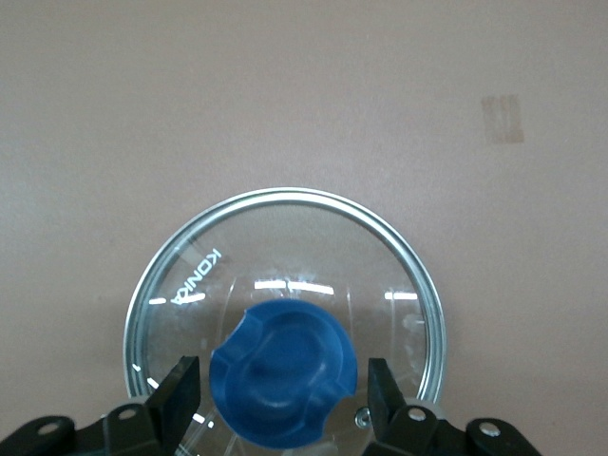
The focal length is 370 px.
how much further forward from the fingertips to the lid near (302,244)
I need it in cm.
~4.6 centimetres
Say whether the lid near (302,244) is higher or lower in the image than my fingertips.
higher
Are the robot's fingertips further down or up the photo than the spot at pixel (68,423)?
up
